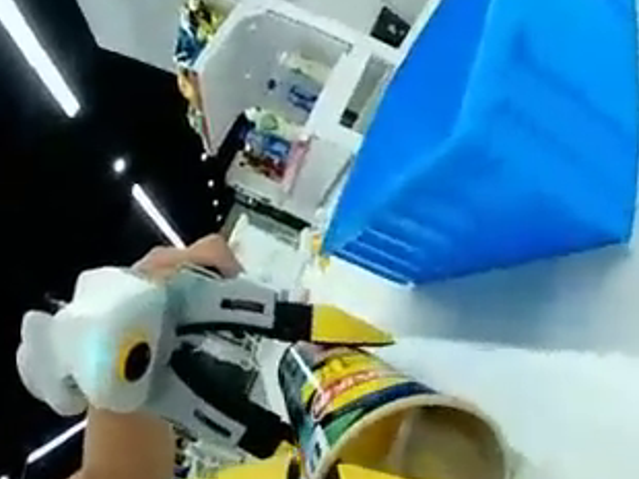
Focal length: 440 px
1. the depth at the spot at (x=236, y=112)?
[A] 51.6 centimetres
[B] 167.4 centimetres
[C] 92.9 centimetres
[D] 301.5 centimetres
[B] 167.4 centimetres
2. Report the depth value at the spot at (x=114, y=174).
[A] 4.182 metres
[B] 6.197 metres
[A] 4.182 metres
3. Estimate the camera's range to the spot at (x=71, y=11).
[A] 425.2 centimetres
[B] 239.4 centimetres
[B] 239.4 centimetres
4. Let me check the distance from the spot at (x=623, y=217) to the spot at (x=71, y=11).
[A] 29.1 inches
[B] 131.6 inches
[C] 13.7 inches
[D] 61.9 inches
[B] 131.6 inches
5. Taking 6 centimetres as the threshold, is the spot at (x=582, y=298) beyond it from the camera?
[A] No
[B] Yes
[B] Yes
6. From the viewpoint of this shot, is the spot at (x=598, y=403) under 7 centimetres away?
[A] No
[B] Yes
[A] No
